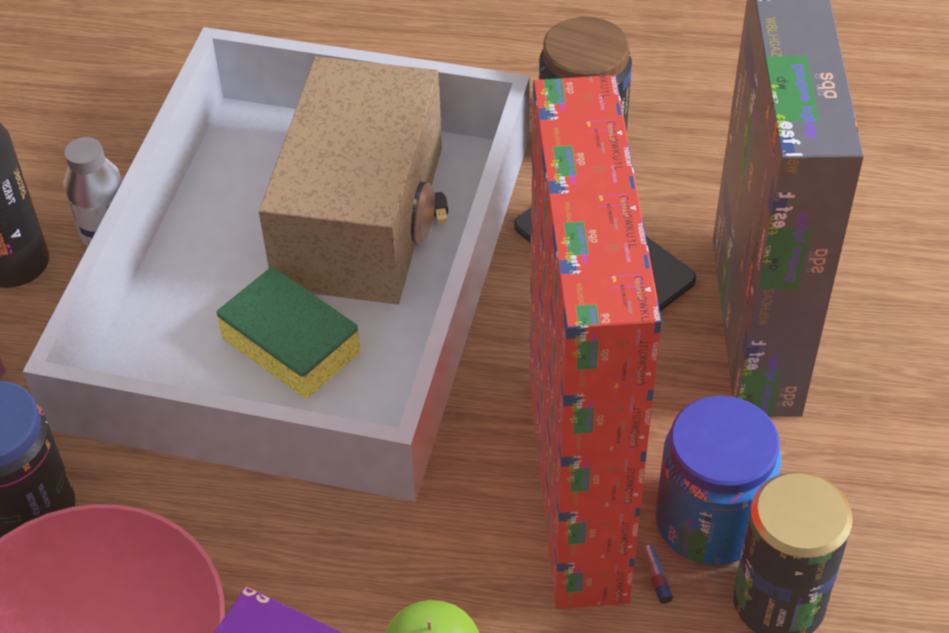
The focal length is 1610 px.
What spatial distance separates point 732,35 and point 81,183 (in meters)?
0.633

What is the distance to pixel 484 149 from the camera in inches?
56.83

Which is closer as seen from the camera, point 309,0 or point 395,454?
point 395,454

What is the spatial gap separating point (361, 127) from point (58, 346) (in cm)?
30.4

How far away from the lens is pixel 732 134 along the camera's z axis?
1249 mm

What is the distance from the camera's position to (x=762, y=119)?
110.8cm

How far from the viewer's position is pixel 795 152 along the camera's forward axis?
1036 millimetres

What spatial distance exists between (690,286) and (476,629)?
384 mm

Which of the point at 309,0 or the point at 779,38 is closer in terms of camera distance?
the point at 779,38

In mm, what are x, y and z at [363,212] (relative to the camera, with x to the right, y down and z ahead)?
(-87, -82, 1266)

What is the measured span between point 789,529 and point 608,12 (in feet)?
2.228

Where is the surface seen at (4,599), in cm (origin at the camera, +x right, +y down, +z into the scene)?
(-33.0, 19.8, 112.7)

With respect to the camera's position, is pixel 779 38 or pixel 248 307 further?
pixel 248 307

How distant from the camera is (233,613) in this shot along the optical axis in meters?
0.955

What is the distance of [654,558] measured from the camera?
1163mm

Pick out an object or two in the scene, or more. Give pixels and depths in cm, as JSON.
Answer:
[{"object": "box", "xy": [784, 199], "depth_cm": 106.4}, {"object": "sponge", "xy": [289, 332], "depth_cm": 126.8}]

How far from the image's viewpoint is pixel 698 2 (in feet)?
5.154

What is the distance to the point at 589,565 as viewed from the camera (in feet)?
3.627
